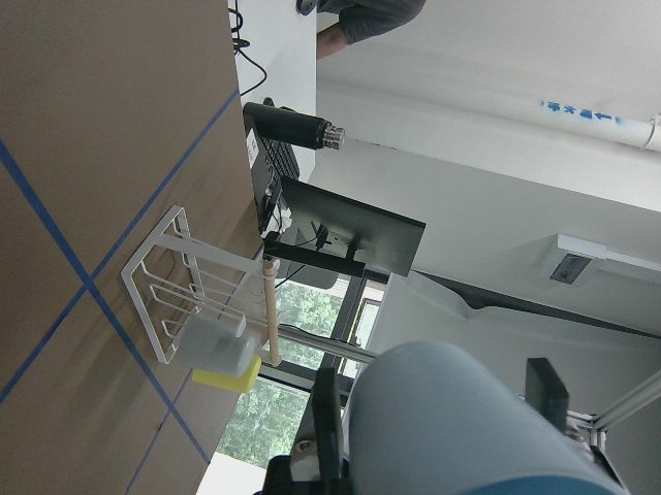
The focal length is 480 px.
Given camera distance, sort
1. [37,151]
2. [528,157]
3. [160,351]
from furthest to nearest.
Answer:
[528,157], [160,351], [37,151]

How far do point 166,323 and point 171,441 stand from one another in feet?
0.949

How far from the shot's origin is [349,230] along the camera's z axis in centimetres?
113.2

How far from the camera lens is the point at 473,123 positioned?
2455 mm

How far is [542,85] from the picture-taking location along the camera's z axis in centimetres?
259.2

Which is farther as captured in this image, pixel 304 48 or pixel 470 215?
pixel 470 215

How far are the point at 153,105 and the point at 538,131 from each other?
2284 millimetres

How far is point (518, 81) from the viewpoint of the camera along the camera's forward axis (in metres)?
2.618

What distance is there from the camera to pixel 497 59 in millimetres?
2563

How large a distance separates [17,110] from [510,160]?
7.404ft

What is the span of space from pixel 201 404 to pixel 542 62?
2.414 meters

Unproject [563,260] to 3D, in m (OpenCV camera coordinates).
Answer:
(1.194, 0.052, 2.468)

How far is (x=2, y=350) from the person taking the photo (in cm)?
43.5

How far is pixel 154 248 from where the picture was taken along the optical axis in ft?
2.107

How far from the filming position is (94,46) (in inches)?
17.53

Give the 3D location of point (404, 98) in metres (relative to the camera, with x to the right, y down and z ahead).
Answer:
(0.388, -0.805, 2.542)

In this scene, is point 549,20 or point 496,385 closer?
point 496,385

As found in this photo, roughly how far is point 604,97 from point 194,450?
261.6 centimetres

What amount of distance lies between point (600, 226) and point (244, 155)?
2070 mm

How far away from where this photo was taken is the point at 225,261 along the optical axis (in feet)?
1.986

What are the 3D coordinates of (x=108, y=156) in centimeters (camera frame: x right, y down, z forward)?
(-23.5, -10.0, 50.7)

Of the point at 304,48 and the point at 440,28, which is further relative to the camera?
the point at 440,28

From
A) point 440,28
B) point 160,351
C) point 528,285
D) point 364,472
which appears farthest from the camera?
point 528,285
